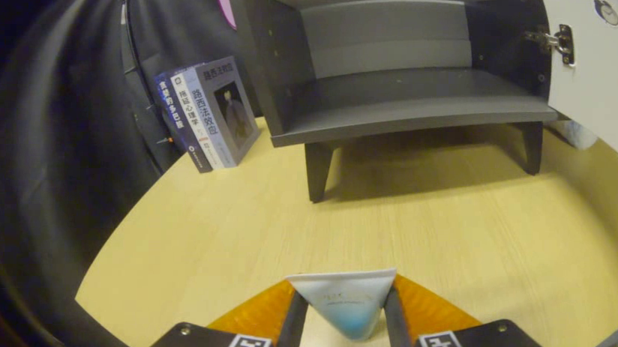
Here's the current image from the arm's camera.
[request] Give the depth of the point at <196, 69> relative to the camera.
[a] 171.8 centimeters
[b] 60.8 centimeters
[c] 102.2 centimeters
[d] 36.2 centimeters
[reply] d
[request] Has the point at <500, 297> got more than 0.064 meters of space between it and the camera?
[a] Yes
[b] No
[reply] a
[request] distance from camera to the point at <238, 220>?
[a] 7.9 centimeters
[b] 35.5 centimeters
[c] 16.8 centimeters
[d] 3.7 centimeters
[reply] b
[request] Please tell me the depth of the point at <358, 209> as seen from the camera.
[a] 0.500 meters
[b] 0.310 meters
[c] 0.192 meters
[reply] b
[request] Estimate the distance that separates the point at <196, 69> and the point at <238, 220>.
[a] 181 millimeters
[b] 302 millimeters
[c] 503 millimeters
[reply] b
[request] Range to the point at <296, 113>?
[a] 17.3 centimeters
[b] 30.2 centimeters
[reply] b
